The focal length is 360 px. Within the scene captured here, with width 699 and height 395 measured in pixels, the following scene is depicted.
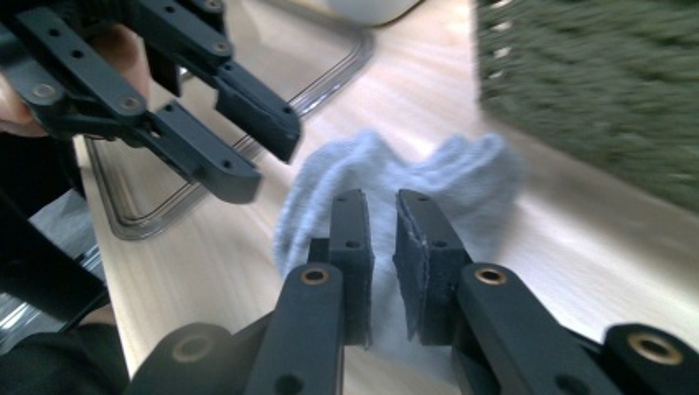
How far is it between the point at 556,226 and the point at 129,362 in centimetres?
19.0

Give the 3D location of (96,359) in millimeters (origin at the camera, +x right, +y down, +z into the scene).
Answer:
(-174, 113, 245)

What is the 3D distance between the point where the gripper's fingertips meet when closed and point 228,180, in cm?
5.0

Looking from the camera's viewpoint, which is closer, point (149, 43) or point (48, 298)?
point (149, 43)

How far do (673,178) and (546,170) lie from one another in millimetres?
39

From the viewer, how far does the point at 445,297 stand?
6.9 centimetres

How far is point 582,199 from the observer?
0.440ft

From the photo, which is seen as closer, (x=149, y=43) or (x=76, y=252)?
(x=149, y=43)

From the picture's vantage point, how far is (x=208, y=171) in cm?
11.8

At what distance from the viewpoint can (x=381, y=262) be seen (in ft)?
0.40

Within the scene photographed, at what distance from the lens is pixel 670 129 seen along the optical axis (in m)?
0.11

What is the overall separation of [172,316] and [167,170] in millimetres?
103

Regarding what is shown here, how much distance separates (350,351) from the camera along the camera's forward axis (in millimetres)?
127

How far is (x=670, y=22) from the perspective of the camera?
0.09 m

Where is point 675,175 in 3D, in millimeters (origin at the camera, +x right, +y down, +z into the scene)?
(105, -7, 115)

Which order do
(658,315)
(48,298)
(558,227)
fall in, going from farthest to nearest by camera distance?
(48,298) > (558,227) > (658,315)

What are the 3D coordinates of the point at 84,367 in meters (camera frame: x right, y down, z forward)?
(-0.176, 0.115, 0.237)

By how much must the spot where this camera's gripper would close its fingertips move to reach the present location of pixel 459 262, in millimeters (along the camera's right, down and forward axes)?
(12, 6, -46)

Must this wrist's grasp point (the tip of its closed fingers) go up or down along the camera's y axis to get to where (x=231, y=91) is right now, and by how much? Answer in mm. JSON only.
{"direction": "up", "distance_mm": 45}

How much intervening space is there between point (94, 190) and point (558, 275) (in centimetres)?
27.5

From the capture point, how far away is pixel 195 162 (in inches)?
4.65

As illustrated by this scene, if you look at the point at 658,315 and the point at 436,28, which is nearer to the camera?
the point at 658,315

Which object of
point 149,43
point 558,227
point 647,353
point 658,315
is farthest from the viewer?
point 149,43

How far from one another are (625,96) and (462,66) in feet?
0.32

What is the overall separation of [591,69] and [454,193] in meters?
0.06

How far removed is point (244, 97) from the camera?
0.430 ft

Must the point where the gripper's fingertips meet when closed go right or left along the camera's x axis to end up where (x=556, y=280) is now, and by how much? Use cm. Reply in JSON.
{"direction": "right", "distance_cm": 6.2}
